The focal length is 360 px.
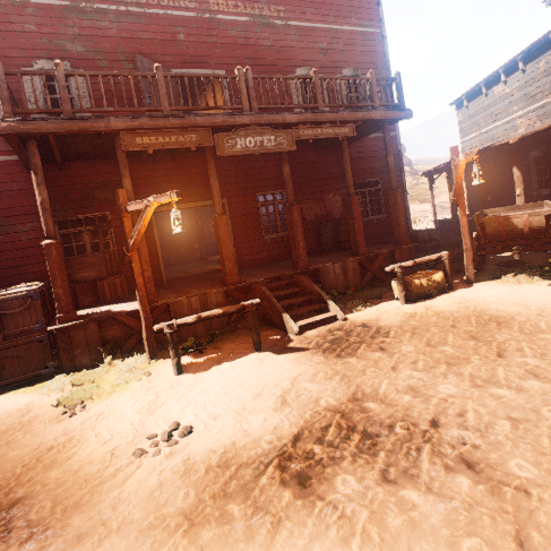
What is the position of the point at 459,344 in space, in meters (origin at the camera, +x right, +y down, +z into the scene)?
(2.77, 1.02, 5.77)

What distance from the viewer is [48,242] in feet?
22.2

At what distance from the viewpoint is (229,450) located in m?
3.87

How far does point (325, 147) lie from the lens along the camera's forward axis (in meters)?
12.8

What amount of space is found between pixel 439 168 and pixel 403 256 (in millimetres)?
9780

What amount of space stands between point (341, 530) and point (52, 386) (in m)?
5.69

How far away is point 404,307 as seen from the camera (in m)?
8.21

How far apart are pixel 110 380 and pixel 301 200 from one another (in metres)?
8.68

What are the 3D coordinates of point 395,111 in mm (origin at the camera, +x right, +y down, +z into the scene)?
(3330, -4627, 10156)

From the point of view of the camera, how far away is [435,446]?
354 centimetres

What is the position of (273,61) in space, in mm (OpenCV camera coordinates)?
(-104, -7277, 11895)

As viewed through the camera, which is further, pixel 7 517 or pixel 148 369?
pixel 148 369

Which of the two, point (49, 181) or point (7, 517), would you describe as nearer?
point (7, 517)

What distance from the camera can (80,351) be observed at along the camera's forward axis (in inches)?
282

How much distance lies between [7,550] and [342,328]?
577 centimetres

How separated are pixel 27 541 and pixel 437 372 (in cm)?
468

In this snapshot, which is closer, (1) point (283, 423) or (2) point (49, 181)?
(1) point (283, 423)

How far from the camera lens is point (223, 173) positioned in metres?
11.3

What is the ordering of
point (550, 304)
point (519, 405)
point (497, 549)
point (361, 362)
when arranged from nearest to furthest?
point (497, 549)
point (519, 405)
point (361, 362)
point (550, 304)

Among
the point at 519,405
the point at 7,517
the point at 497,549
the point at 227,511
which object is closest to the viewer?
the point at 497,549

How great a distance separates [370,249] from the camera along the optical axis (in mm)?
11406

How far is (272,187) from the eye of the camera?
1212 cm

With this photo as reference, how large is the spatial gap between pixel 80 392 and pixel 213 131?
659cm
